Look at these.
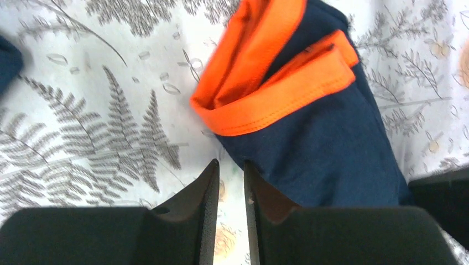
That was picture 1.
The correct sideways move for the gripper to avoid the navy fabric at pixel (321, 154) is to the left.
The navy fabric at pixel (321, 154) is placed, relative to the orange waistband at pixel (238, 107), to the right in this shot.
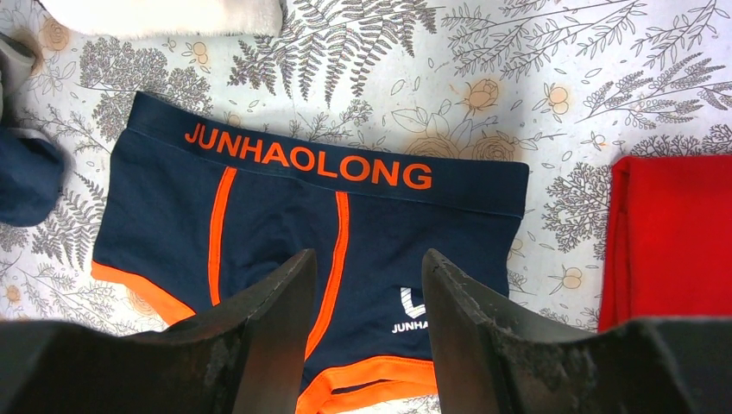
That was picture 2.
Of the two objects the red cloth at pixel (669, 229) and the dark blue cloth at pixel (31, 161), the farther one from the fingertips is the dark blue cloth.
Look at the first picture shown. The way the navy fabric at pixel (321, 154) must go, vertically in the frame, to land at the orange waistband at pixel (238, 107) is up.
